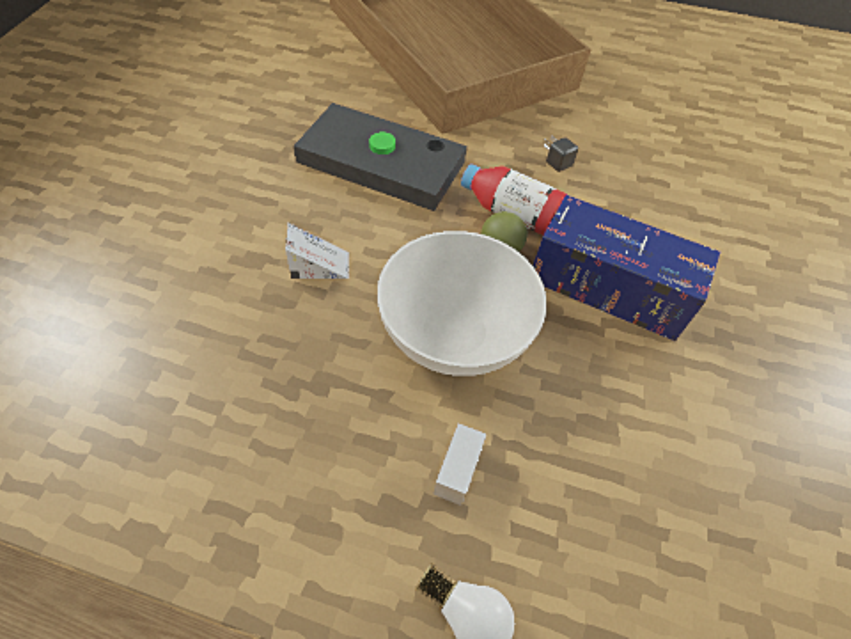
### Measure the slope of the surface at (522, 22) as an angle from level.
90°

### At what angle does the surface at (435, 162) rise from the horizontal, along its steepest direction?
0°

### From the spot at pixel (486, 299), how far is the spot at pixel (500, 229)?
8 cm

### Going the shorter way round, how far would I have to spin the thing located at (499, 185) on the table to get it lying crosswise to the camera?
32°

